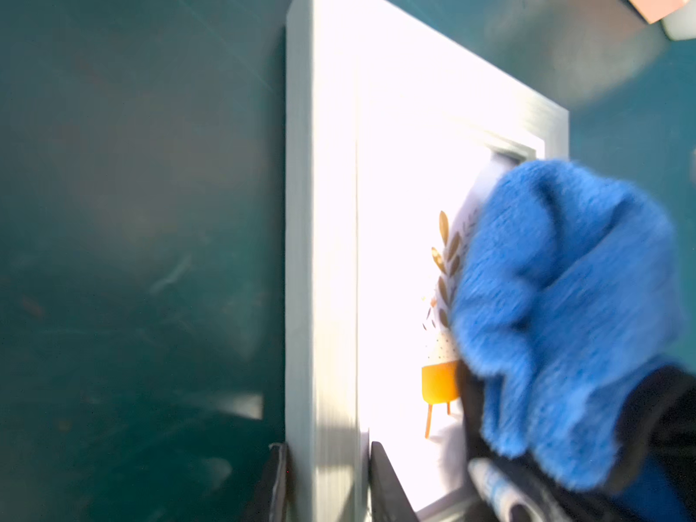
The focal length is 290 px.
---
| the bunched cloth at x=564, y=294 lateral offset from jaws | 0.075 m to the right |
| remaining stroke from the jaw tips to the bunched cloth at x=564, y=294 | 0.017 m |
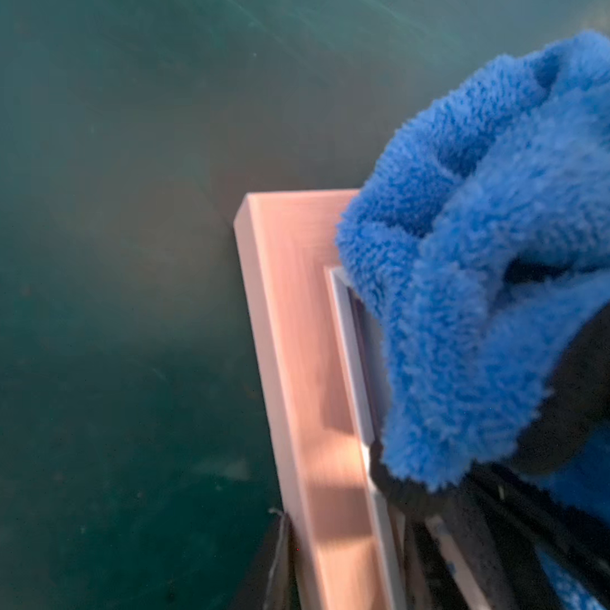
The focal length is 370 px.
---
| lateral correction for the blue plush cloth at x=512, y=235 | 0.025 m to the right |
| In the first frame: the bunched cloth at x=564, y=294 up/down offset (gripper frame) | 0.040 m up |
